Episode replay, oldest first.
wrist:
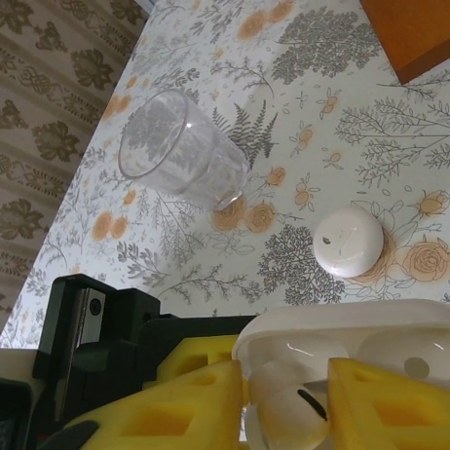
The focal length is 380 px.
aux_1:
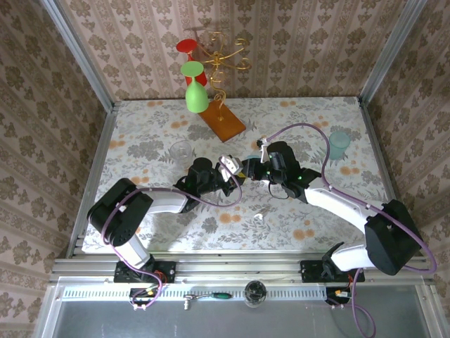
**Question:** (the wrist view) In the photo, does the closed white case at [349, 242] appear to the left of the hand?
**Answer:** Nope

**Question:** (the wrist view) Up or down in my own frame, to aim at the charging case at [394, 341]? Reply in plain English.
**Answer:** The gripper should go up.

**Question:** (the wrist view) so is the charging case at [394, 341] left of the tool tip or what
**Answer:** Nope

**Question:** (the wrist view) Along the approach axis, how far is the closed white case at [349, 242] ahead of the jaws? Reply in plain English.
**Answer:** Approx. 15.6 centimeters.

